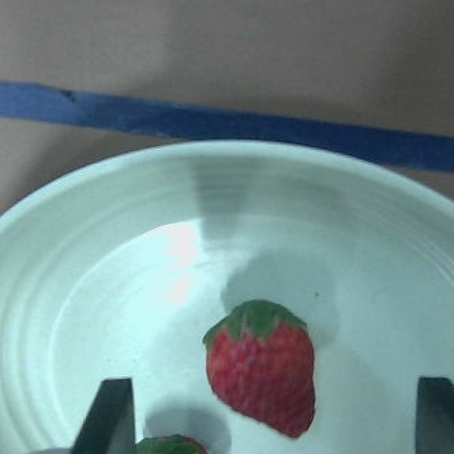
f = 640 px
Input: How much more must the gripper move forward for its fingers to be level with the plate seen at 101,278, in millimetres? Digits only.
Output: 33
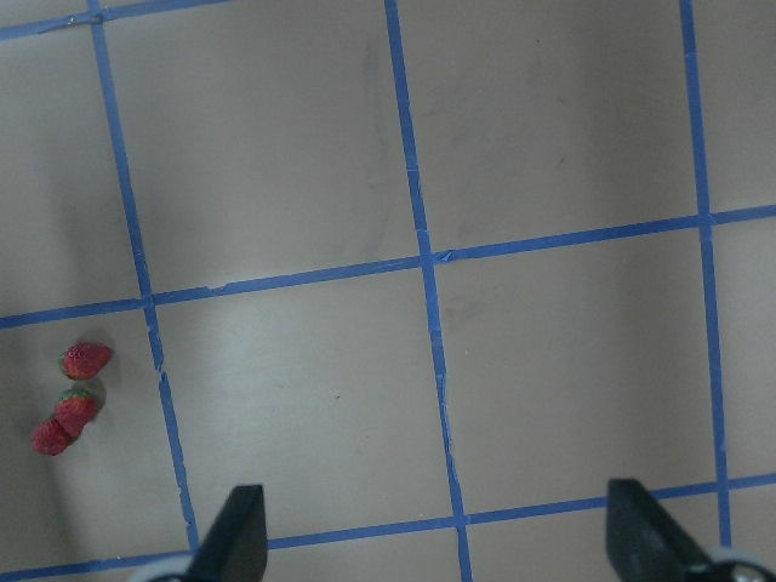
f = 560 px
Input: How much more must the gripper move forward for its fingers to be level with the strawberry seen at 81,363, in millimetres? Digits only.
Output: 301
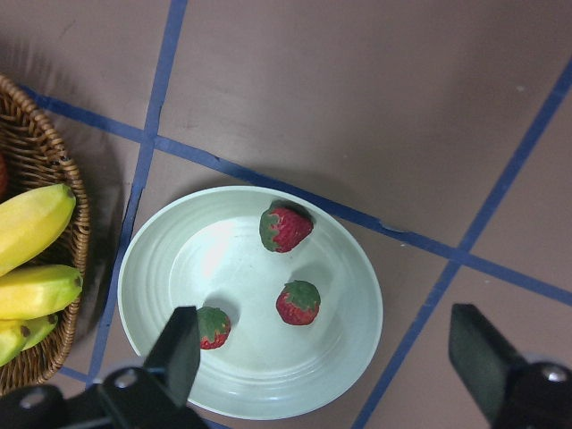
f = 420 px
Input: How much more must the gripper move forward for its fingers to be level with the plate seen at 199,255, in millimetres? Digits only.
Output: 151
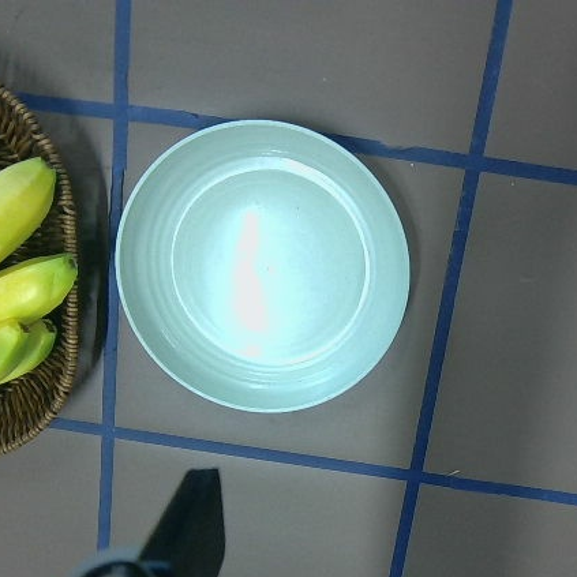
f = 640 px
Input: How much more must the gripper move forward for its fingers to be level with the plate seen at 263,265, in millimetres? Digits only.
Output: 293
